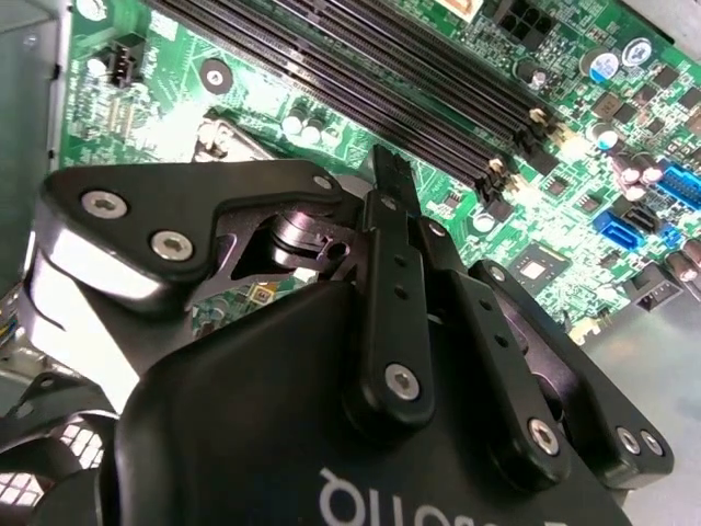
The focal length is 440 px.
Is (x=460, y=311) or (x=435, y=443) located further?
(x=460, y=311)

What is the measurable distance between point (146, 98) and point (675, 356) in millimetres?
234

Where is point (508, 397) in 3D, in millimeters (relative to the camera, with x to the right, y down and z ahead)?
(29, 24, 78)

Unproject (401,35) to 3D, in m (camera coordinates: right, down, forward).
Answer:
(0.016, -0.070, 0.134)

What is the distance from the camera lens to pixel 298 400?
0.067m

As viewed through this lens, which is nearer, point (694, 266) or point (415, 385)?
point (415, 385)

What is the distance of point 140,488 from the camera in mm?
49

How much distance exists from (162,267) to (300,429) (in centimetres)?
3.4

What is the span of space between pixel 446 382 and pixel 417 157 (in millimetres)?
96

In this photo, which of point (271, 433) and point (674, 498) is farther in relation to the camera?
point (674, 498)

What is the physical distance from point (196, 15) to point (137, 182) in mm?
82

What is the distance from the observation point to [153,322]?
0.076m

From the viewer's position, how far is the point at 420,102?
150mm

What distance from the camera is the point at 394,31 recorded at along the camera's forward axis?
133 millimetres

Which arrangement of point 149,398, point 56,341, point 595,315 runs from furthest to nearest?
point 595,315 → point 56,341 → point 149,398

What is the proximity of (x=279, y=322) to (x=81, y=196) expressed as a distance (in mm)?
40

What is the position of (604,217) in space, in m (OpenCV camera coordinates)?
(0.098, -0.017, 0.166)

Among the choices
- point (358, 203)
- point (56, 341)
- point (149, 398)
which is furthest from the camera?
point (358, 203)

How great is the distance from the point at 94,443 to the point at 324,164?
16.3 cm

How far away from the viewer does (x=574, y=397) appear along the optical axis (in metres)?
0.104

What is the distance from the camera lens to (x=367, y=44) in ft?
0.449

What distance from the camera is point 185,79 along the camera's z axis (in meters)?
0.154

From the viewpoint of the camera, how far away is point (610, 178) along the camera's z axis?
159mm
